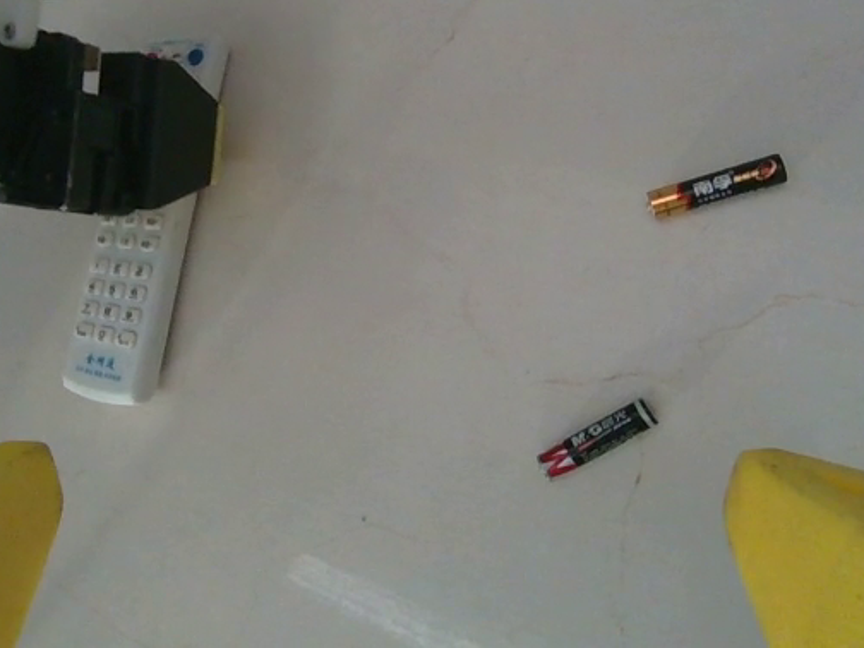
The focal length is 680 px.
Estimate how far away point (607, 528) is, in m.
0.226
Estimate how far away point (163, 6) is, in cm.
37.2
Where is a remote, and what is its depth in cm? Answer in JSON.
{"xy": [124, 318], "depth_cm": 32.6}
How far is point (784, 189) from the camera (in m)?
0.223
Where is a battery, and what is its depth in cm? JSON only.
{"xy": [631, 420], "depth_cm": 22.2}
